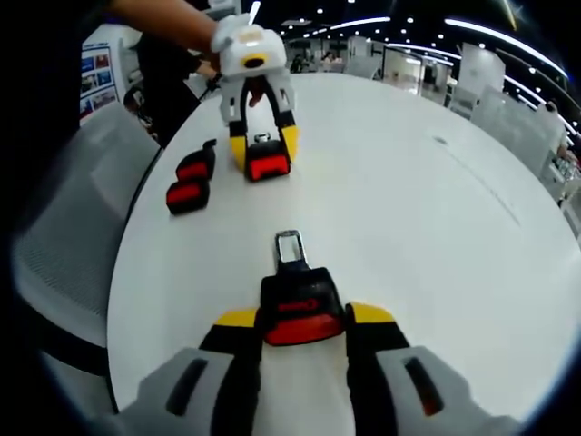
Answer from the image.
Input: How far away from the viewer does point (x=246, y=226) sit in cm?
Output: 18.2
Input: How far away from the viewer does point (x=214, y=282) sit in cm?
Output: 14.4
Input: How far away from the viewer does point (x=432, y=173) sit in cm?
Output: 23.1
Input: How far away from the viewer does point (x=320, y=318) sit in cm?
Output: 9.9
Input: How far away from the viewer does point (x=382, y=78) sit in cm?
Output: 402.1
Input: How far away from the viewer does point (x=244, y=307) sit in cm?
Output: 12.9
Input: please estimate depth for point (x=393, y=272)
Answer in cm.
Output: 14.0
